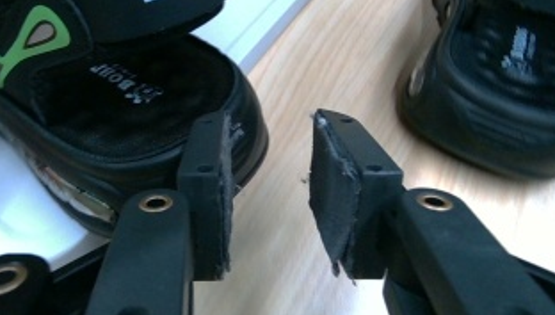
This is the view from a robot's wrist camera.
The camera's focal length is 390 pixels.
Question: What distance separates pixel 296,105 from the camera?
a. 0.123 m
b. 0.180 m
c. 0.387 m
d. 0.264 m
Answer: b

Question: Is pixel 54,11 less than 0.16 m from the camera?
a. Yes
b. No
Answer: a

